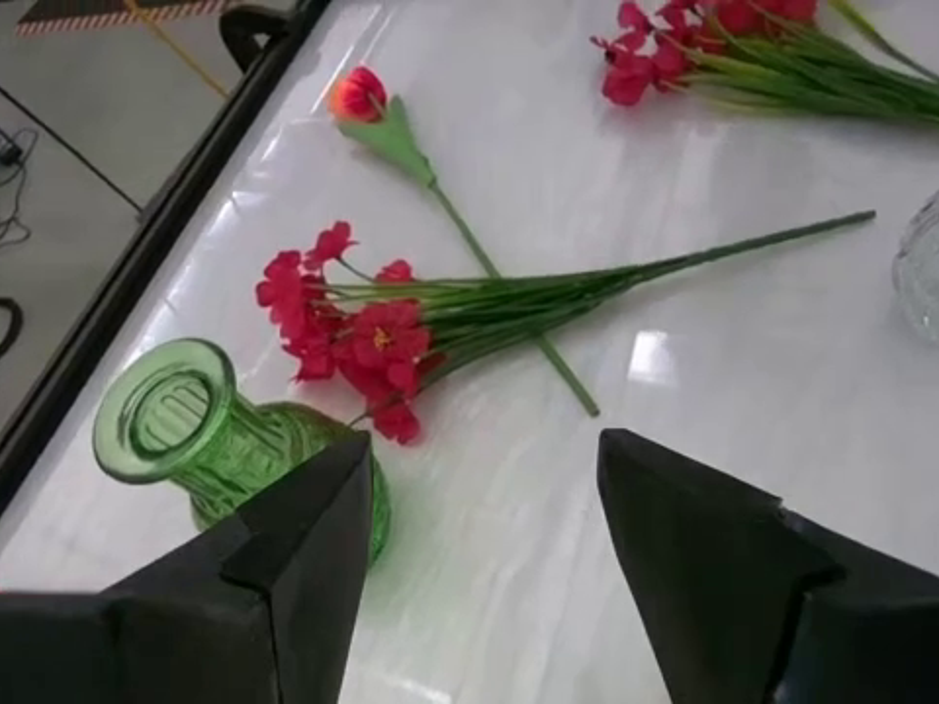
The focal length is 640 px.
Q: To reach the green stem located at 445,202, does the green vase located at 182,433 need to go left or right, judging by the image?
A: Right
Q: To end up at the green stem located at 445,202, does the green vase located at 182,433 have to move farther from the camera or closer to it?
A: Farther
Q: Which way in the image, up or down, should the robot move the green vase located at 182,433 to put it at the green stem located at 445,202?
A: Up
